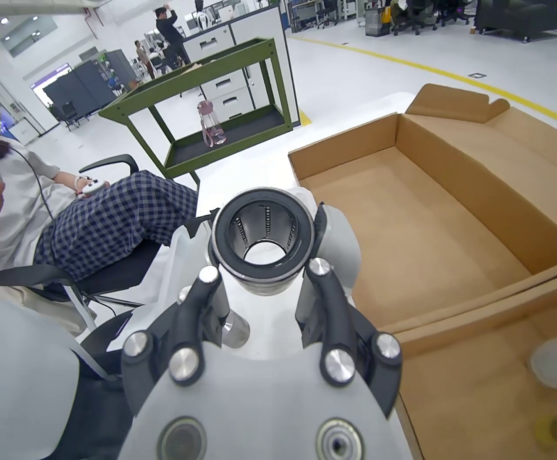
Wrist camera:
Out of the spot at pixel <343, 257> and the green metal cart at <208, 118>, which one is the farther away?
green metal cart at <208, 118>
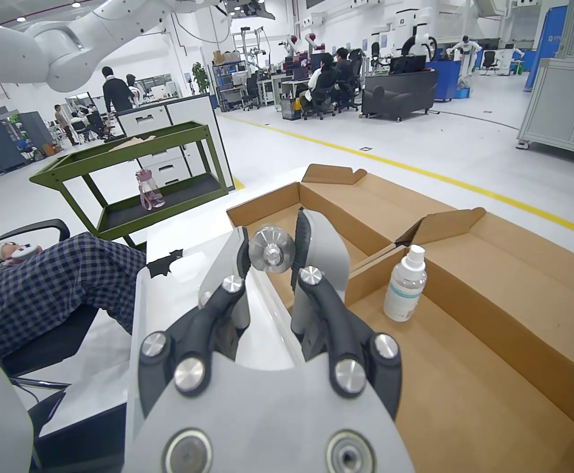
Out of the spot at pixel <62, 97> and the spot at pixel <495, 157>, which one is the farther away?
spot at pixel <62, 97>
